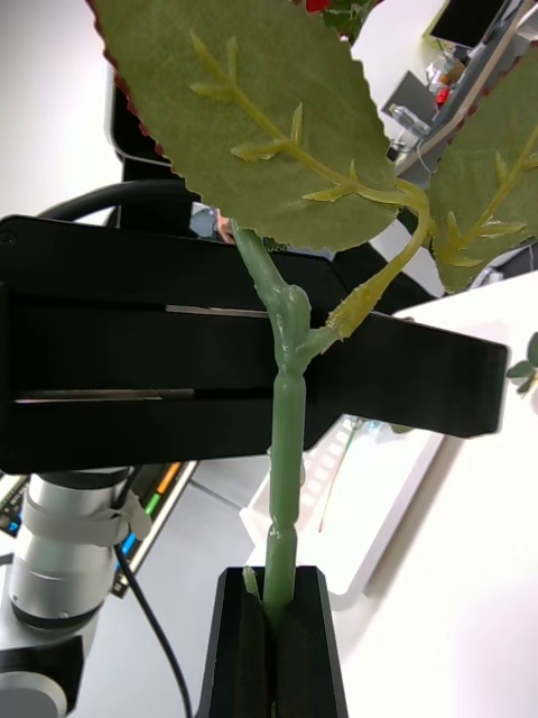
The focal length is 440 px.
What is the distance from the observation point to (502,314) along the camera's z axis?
620 mm

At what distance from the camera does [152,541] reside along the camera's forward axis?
70.19 inches

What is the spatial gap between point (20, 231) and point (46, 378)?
3.3cm

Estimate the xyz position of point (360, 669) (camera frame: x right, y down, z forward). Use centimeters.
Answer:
(10.7, 34.0, 48.0)

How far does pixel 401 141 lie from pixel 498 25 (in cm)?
55.5

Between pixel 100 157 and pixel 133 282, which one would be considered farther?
pixel 100 157

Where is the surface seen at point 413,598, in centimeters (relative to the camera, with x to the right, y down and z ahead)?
(16.1, 25.6, 47.0)

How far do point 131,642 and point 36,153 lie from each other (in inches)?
93.63

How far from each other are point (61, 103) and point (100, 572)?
7.290 feet

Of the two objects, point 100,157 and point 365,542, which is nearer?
point 365,542

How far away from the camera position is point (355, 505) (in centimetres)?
66.2

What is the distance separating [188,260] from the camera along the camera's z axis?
11.3cm

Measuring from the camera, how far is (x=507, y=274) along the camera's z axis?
2.104 meters

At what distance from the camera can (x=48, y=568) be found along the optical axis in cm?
28.4

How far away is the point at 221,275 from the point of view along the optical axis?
11.6 centimetres

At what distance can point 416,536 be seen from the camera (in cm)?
52.0

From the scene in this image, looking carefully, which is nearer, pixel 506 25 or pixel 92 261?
pixel 92 261
